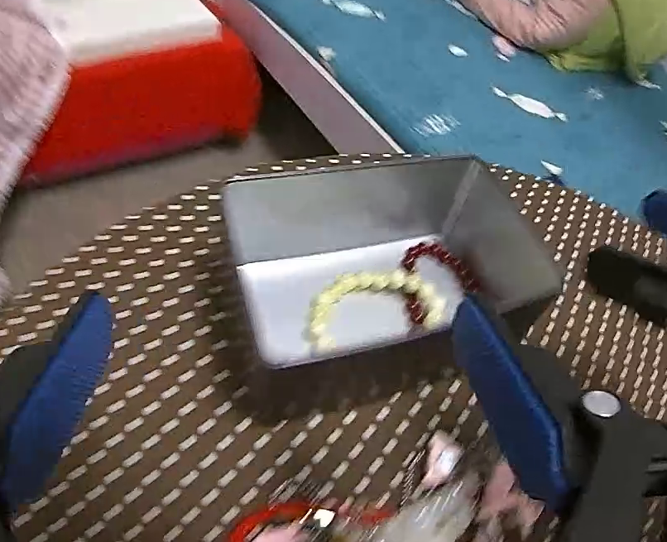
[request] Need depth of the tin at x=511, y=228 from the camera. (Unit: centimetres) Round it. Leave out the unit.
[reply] 25
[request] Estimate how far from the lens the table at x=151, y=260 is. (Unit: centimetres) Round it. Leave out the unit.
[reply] 27
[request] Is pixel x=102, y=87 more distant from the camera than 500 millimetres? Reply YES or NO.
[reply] YES.
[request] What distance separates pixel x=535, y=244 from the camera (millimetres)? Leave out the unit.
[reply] 234
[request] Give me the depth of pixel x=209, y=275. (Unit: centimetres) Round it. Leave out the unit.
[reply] 27
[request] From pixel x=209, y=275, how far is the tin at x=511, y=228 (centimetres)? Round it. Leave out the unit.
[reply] 16
